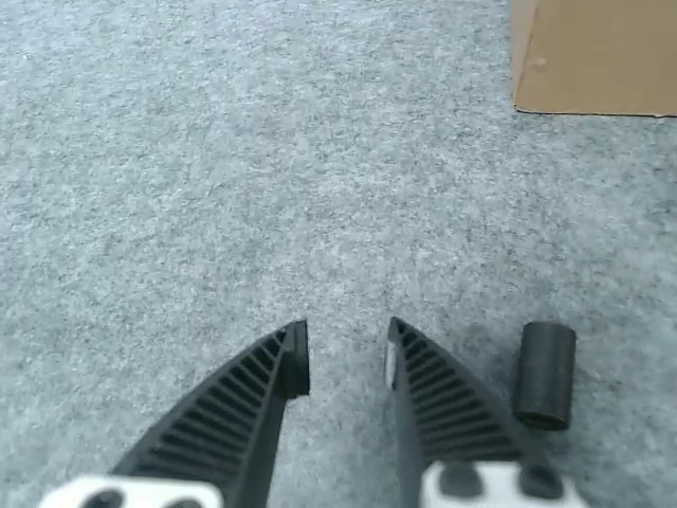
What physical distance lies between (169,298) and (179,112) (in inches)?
3.11

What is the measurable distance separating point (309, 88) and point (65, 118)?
98 millimetres

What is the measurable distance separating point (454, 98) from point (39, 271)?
0.162 metres

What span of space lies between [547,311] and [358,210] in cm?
7.0

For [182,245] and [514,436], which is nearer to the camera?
[514,436]

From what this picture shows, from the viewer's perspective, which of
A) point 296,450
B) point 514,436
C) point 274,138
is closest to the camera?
point 514,436

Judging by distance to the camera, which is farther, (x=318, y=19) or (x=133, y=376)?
(x=318, y=19)

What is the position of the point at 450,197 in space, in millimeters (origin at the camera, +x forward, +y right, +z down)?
(169, 43, -18)

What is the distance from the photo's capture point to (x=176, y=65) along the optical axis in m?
0.203

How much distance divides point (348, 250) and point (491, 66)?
0.097 metres

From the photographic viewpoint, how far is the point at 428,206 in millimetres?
168

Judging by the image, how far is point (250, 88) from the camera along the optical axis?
0.639 feet

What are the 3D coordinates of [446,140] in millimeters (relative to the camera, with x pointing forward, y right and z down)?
(178, 44, -40)

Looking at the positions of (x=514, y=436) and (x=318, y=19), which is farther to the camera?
(x=318, y=19)

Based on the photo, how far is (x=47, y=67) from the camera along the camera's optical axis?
0.667 ft

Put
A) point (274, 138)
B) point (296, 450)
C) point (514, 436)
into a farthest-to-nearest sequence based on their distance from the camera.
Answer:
point (274, 138)
point (296, 450)
point (514, 436)

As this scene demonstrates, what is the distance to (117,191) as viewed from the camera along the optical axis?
0.177 m

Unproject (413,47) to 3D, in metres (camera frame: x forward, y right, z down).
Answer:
(0.198, 0.035, -0.083)

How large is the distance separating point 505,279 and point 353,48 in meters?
0.114

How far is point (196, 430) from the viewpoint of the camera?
0.089 m

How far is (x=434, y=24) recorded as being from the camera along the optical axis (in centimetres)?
20.3

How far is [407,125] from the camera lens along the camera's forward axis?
18.2 centimetres

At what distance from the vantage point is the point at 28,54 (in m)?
0.207
